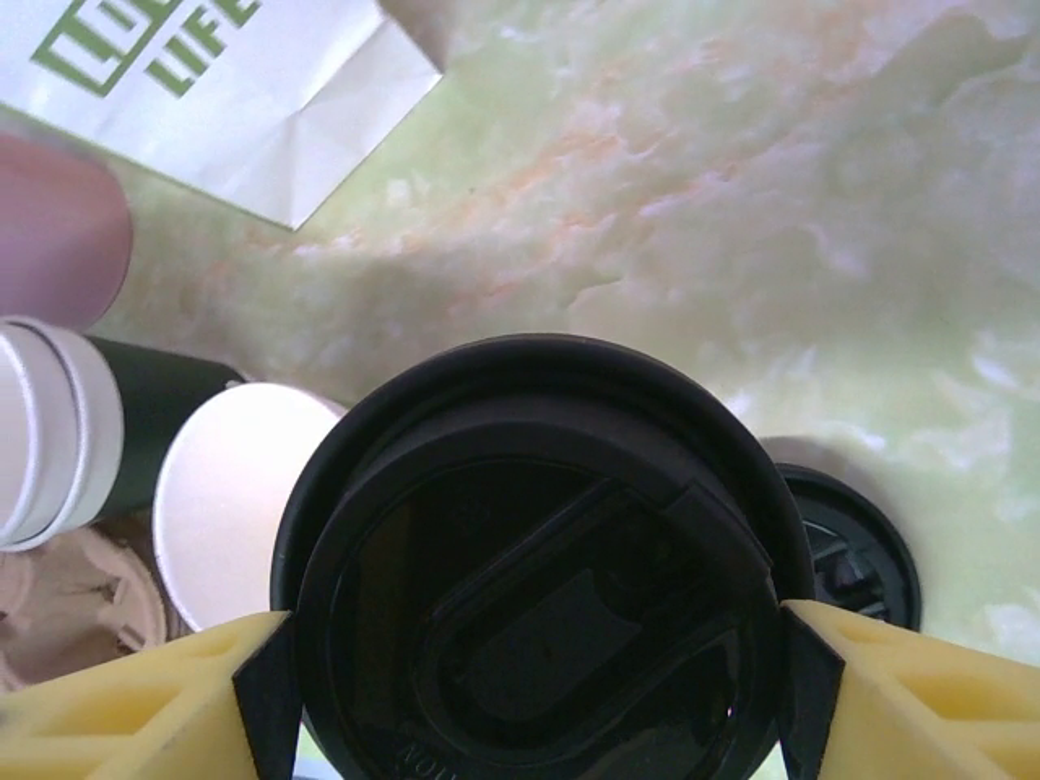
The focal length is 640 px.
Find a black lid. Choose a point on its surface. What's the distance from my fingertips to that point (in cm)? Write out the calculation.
Where the fingertips would meet: pixel (536, 638), depth ≈ 9.3 cm
Black lid: pixel (543, 545), depth ≈ 8.7 cm
Ahead = object depth − fingertip depth = 8.7 − 9.3 = -0.6 cm
Right of the fingertips ≈ 0.1 cm
Down from the fingertips ≈ -1.5 cm
Straight-line distance = √(ahead² + right² + down²) = √((-0.6)² + 0.1² + (-1.5)²) = 1.6 cm
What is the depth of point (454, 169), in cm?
29.5
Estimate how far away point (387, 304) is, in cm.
30.6
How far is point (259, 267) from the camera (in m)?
0.334
